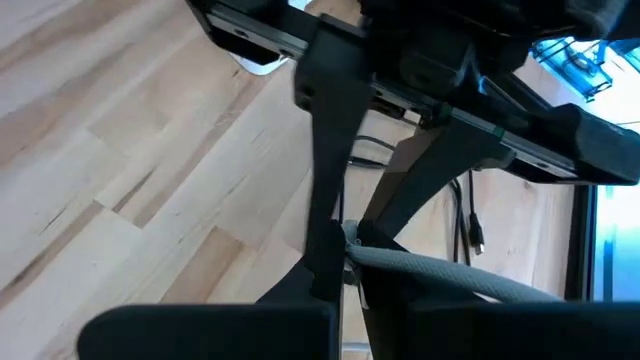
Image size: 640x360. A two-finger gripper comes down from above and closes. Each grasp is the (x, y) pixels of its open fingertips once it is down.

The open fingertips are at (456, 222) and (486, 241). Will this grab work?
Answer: Yes

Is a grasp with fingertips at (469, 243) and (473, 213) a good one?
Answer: No

